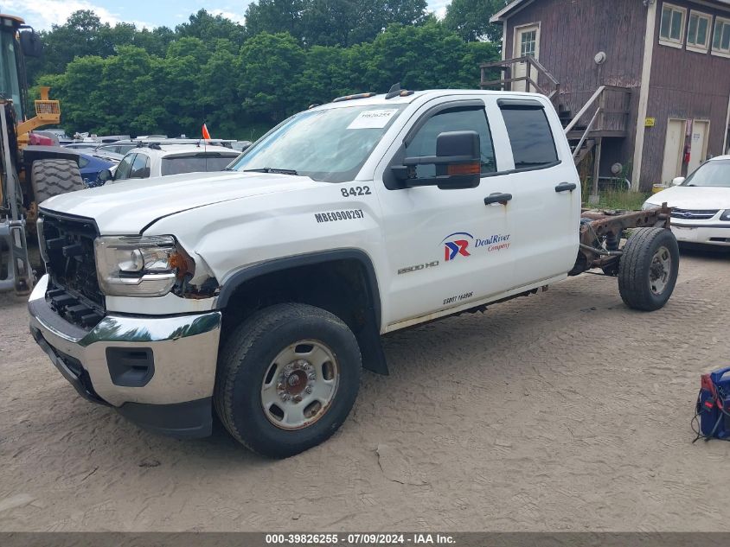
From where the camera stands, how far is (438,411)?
161 inches

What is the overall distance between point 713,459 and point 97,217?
355 cm

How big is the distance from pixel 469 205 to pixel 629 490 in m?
2.05

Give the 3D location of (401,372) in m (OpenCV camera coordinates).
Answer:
(0.28, 0.76, 4.79)

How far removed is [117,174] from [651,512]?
9.49 m

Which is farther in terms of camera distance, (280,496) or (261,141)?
(261,141)

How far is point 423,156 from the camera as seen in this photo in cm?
404

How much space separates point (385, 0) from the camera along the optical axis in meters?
70.5

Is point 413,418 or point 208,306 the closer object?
point 208,306

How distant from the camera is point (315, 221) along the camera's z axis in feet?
11.4

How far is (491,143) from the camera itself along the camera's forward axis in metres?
4.67

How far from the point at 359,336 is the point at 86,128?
48.3 m

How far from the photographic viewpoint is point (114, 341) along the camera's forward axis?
2.96 meters

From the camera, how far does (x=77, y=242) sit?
11.4ft

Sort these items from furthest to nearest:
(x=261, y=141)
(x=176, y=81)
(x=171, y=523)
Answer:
1. (x=176, y=81)
2. (x=261, y=141)
3. (x=171, y=523)

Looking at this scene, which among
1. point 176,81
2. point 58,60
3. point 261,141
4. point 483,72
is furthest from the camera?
point 58,60

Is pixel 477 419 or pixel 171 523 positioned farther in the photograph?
pixel 477 419

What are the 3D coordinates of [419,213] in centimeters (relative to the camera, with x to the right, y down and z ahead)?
(34, -39, 398)

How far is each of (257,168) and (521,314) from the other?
10.3 feet

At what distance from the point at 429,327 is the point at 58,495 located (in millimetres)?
3555

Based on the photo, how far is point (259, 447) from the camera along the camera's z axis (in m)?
3.33

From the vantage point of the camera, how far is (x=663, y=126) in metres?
17.8

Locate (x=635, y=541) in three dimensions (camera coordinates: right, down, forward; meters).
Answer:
(1.20, 1.19, 2.78)
